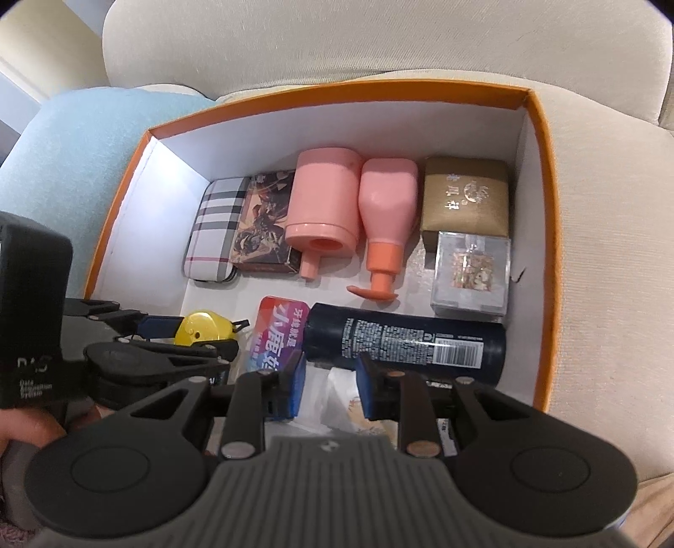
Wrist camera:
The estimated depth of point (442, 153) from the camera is 8.5 in.
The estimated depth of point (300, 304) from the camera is 9.7 in.
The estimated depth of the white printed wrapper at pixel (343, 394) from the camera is 8.4 in.
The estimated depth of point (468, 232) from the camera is 7.7 in.
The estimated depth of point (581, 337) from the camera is 7.4 in.
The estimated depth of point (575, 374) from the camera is 7.2 in.
